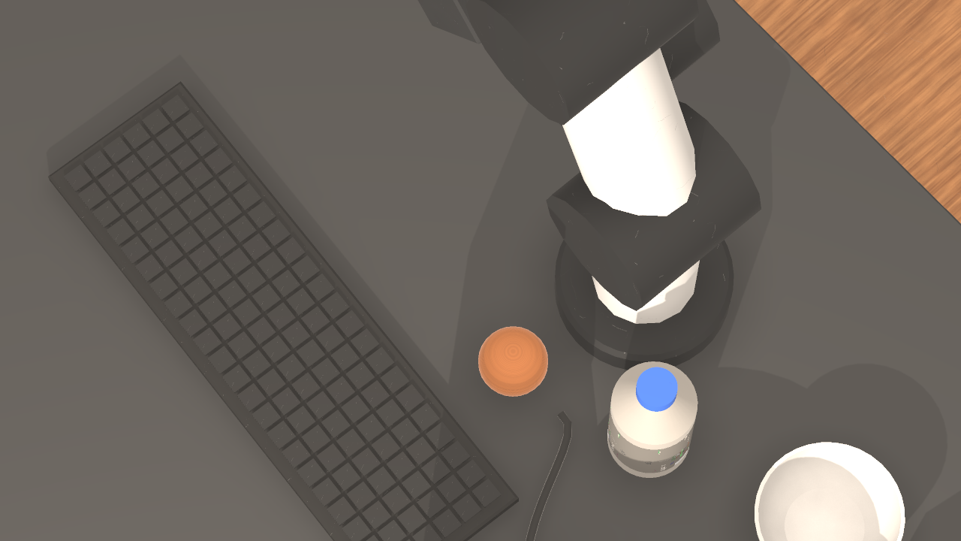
Which sits in front relative to the camera, pixel <887, 70> or the ball at <513, 361>?
ball at <513, 361>
i need the depth for the bottle at <652, 419>
I need it in metres. A rough figure will do. Just the number.
2.2
How far does the keyboard at <278, 331> lie from the point of view of this shot? I need it in metres. A rough figure will do. Just the number.
2.4
How far from the camera would you say pixel <313, 298> is? I need it in metres. A rough figure will do. Just the number.
2.4
